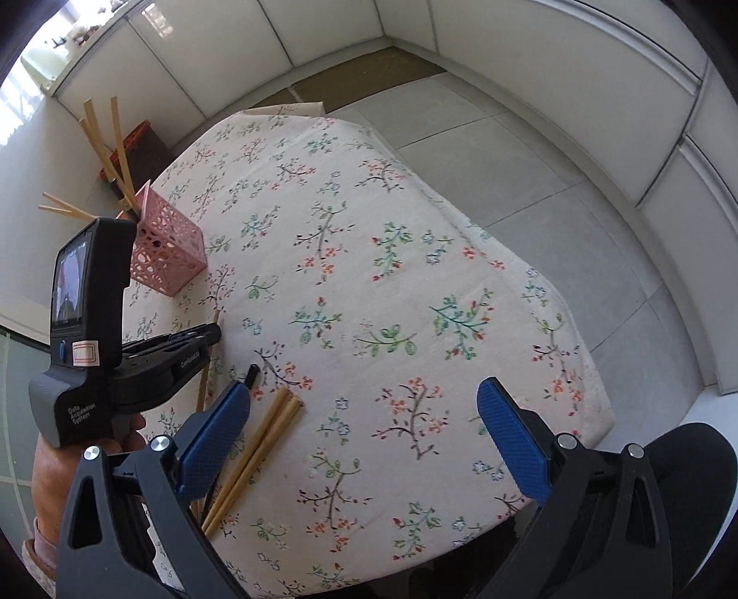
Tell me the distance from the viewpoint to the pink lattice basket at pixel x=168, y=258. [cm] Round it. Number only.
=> 24
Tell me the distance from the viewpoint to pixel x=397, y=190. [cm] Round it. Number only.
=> 24
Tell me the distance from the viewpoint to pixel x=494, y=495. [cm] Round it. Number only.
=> 15
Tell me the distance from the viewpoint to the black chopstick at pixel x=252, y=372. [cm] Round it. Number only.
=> 22
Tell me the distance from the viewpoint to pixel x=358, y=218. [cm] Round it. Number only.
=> 24
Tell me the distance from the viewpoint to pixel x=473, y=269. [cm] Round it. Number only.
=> 20
